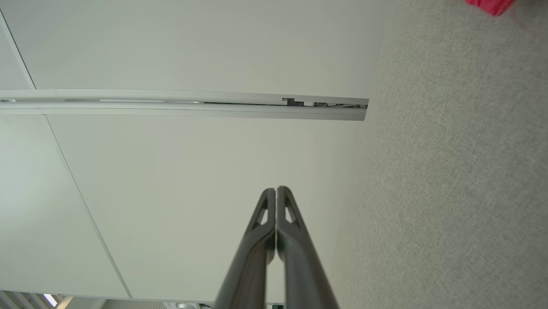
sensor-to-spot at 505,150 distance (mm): 138
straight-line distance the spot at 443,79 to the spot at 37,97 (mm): 916
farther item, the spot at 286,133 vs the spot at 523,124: spot at 286,133
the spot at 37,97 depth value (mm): 616
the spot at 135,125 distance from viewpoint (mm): 645
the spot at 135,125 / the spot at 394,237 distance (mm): 677
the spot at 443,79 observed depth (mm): 197
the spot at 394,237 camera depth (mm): 260
